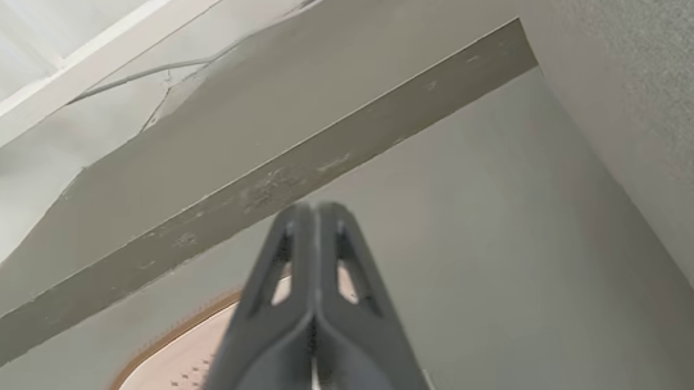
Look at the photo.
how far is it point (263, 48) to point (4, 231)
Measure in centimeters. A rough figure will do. About 48 cm.
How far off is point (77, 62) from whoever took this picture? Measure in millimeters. About 754 mm.
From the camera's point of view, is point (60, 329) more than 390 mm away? Yes.
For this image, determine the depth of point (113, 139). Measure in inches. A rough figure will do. About 40 in.
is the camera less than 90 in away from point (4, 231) Yes.
